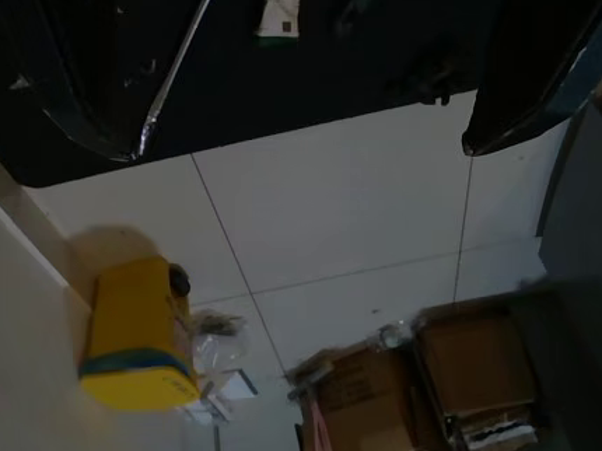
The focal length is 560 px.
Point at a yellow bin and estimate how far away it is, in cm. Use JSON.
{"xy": [137, 362], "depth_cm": 94.8}
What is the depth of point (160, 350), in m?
0.959
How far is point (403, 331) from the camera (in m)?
1.385
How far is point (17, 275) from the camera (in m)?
0.874
